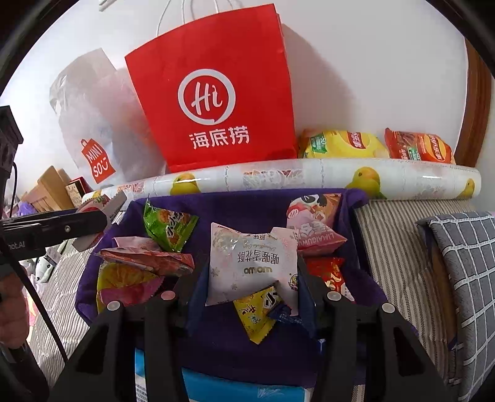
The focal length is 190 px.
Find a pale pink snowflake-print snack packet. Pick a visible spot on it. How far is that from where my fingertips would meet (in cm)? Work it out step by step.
Where the fingertips would meet: at (253, 262), depth ≈ 12.9 cm
Pale pink snowflake-print snack packet: at (246, 264), depth ≈ 9.6 cm
Ahead = object depth - fingertip depth = 9.6 - 12.9 = -3.3 cm
Right of the fingertips ≈ -0.4 cm
Down from the fingertips ≈ -0.8 cm
Straight-line distance = sqrt(ahead^2 + right^2 + down^2) = sqrt((-3.3)^2 + (-0.4)^2 + (-0.8)^2) = 3.4 cm
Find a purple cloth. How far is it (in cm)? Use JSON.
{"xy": [220, 349], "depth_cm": 13.9}
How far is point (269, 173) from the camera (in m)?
0.232
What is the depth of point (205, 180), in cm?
25.0
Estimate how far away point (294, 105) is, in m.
0.310
